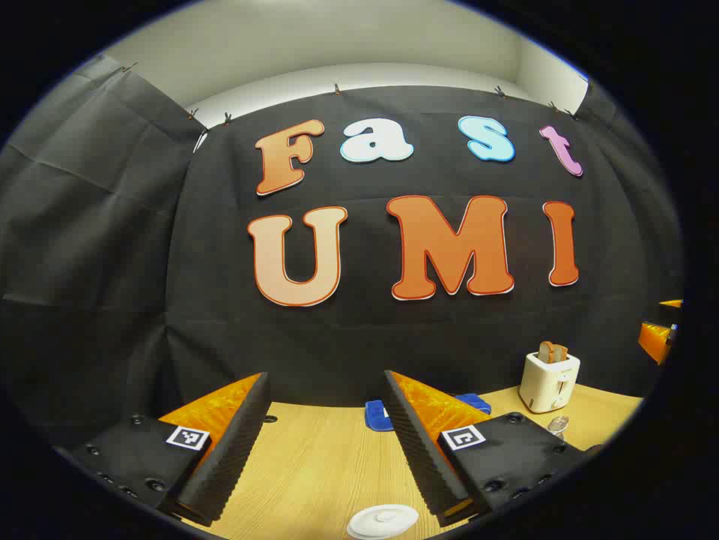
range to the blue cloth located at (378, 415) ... 0.571 m
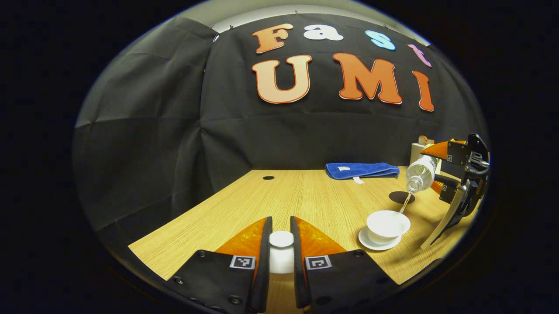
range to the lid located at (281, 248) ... 0.092 m
